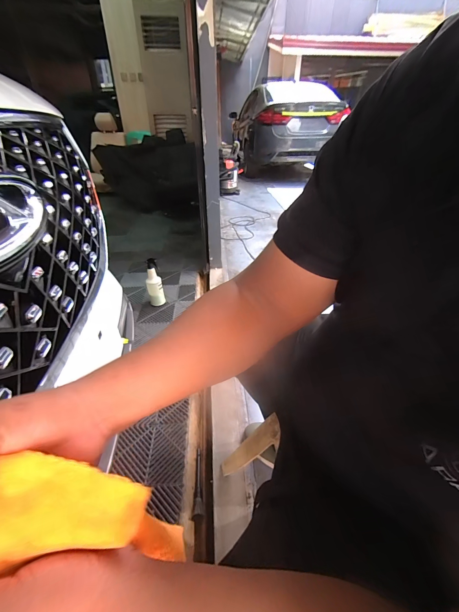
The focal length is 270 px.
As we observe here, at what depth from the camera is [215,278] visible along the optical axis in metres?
1.945

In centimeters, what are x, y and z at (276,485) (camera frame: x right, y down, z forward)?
(6.1, 23.3, 34.6)

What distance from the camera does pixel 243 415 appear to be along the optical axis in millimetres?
1013

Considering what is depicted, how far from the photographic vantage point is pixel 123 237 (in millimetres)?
2566

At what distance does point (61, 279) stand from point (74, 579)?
15.42 inches

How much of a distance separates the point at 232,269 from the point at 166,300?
629 mm

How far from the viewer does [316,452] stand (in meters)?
0.342

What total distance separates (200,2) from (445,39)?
2.014 m

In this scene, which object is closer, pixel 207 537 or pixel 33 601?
pixel 33 601

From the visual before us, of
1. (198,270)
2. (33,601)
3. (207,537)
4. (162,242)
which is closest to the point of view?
(33,601)

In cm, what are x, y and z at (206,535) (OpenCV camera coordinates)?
(-6.5, 64.9, 75.5)

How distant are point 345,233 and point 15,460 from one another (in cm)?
32.3

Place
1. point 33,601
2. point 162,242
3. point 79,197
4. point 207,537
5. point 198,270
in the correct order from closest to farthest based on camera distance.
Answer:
point 33,601 → point 79,197 → point 207,537 → point 198,270 → point 162,242

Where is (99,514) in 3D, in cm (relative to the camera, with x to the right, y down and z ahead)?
(-10.3, 16.6, 21.2)

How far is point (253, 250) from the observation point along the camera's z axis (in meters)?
2.377

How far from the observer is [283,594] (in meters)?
0.214

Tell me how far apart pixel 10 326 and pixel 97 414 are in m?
0.179

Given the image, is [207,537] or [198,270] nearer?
[207,537]

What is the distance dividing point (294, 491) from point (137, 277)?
1.791 meters

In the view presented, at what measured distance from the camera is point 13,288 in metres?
0.321

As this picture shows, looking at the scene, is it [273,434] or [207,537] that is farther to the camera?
[207,537]

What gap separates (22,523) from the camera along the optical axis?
0.630ft

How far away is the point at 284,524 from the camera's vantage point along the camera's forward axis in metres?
0.305
